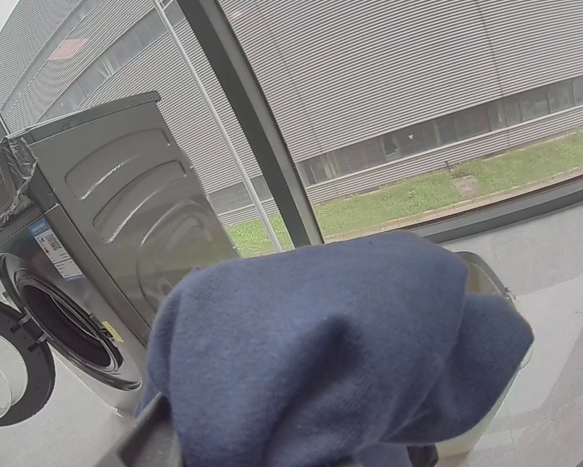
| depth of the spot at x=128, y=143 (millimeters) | 455 |
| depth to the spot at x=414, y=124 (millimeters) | 905 |
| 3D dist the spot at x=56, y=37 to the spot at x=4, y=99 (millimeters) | 643 |
